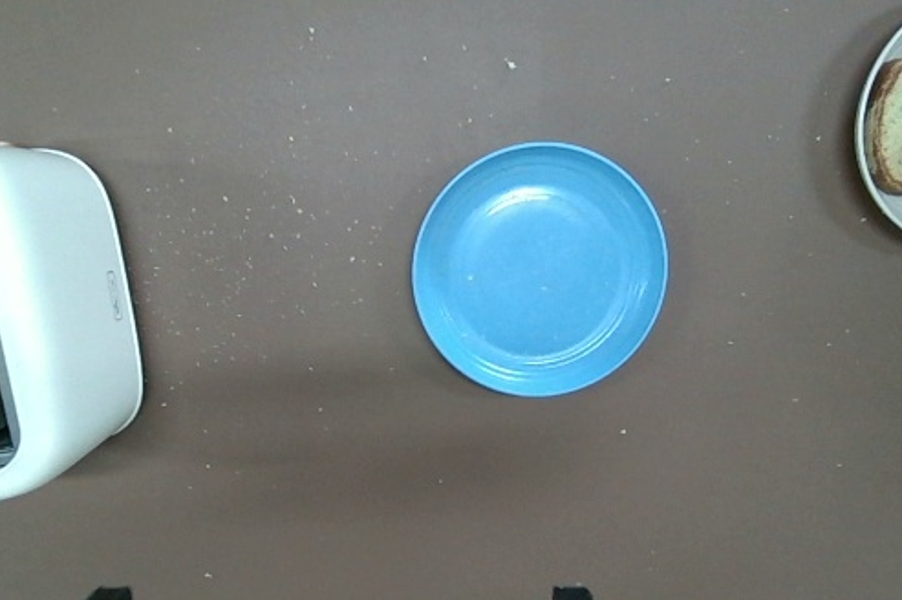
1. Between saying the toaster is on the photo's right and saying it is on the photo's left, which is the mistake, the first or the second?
the first
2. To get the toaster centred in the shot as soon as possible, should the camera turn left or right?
left
